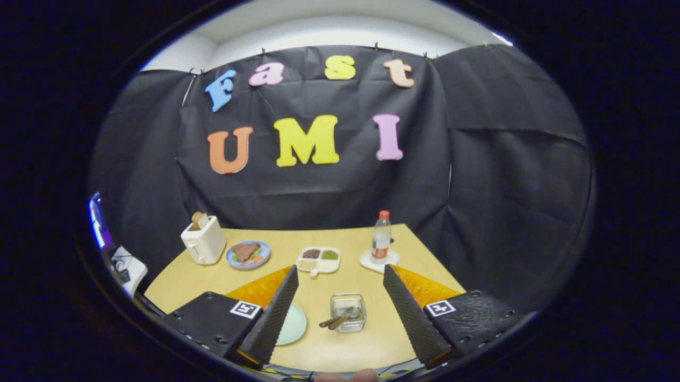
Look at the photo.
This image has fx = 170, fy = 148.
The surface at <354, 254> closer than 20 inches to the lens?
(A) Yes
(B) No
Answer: B
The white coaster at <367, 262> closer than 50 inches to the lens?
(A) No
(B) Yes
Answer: B
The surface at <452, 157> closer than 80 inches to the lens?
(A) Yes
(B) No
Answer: A
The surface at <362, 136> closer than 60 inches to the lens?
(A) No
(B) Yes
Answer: B
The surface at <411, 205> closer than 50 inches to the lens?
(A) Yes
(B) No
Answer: A
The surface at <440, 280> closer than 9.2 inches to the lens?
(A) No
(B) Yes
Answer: A
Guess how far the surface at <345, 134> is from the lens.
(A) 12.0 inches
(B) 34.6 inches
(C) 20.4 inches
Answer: B
